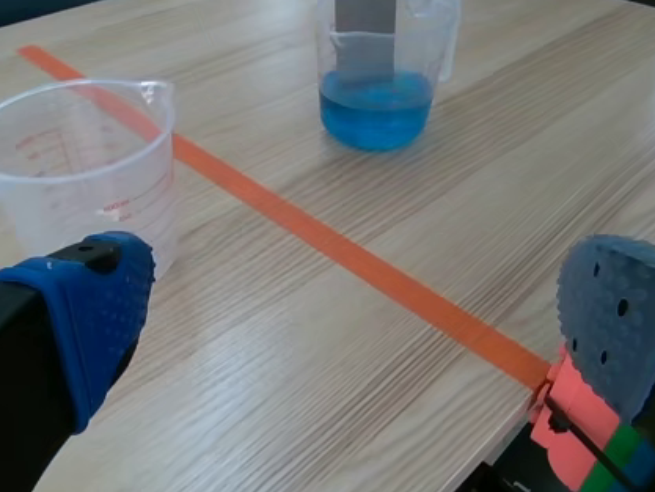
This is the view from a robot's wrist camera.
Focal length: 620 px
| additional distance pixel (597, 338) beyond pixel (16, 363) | 2.7 centimeters |
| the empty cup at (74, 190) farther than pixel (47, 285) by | 16.1 centimeters |
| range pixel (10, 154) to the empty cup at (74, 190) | 7.2 centimeters |
